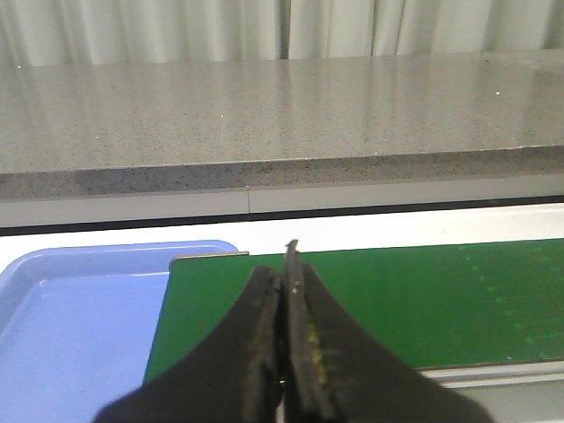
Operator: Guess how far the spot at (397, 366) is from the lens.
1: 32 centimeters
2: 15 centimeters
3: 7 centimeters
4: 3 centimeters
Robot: 3
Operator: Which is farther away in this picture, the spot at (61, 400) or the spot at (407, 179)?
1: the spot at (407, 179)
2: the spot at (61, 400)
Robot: 1
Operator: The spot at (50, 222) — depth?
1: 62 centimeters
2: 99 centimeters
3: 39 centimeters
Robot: 1
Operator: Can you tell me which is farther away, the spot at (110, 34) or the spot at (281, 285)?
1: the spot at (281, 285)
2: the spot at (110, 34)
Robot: 2
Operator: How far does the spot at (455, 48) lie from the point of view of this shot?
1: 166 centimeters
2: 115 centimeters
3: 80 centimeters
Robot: 2
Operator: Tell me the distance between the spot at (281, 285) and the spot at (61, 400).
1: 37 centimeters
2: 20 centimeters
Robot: 1
